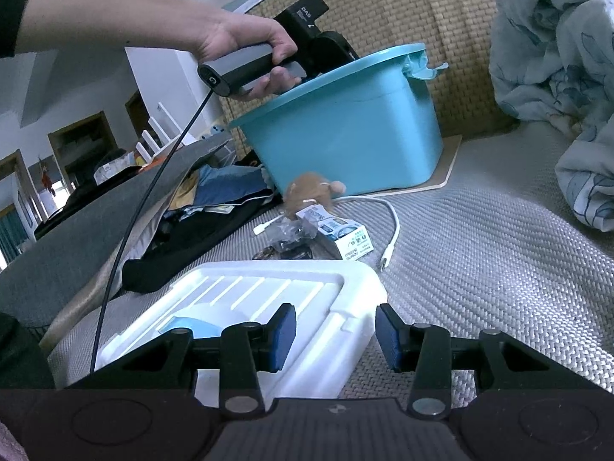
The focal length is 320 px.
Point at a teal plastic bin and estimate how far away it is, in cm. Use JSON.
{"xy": [360, 125], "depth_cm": 32.5}
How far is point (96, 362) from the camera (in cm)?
22.0
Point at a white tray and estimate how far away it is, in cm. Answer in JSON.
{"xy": [249, 285], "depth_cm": 26.0}
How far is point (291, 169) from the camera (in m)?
0.404
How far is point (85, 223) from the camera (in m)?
0.402
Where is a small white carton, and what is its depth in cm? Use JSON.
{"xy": [346, 238], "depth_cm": 25.0}
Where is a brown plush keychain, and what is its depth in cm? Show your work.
Location: (311, 189)
Edge pixels: (284, 200), (343, 184)
Apparent size = √((343 − 284)² + (200 − 184)²) = 61 px
Physical size ≈ 7.2 cm
Depth = focal length × physical size ÷ apparent size = 320 × 7.2 ÷ 61 = 37.8 cm
